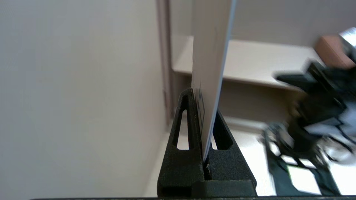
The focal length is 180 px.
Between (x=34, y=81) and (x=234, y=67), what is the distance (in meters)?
0.91

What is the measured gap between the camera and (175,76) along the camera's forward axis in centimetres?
106.4

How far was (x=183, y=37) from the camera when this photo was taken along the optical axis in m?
1.08

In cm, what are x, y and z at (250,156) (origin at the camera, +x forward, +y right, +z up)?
(101.4, 40.8, -30.5)

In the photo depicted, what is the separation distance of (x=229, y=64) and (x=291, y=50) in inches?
17.91

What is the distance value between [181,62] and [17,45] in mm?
838

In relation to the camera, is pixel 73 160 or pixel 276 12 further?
pixel 276 12

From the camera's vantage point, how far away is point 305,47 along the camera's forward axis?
1.14 m

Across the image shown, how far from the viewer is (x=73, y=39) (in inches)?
13.64

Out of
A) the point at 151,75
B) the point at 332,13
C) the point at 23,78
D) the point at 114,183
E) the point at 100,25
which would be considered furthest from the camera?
the point at 332,13

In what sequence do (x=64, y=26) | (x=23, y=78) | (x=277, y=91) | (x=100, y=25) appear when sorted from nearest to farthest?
1. (x=23, y=78)
2. (x=64, y=26)
3. (x=100, y=25)
4. (x=277, y=91)

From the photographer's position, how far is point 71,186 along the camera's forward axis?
0.39m

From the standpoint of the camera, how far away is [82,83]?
1.258 feet

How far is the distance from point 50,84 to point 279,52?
3.924 ft

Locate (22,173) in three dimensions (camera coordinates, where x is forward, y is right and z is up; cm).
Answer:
(28.2, -24.4, -11.1)

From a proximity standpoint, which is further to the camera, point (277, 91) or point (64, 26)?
point (277, 91)

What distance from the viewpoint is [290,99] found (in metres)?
1.21

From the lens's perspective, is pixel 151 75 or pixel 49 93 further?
pixel 151 75

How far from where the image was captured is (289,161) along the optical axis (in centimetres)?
45.4

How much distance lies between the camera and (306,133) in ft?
1.36

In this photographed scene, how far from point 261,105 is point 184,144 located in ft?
2.01

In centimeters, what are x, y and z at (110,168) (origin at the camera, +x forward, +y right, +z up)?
(54.3, -20.3, -19.8)

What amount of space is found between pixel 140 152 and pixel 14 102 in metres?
0.56
